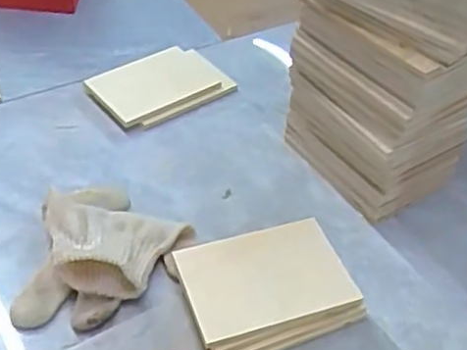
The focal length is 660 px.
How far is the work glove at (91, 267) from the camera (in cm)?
47.4
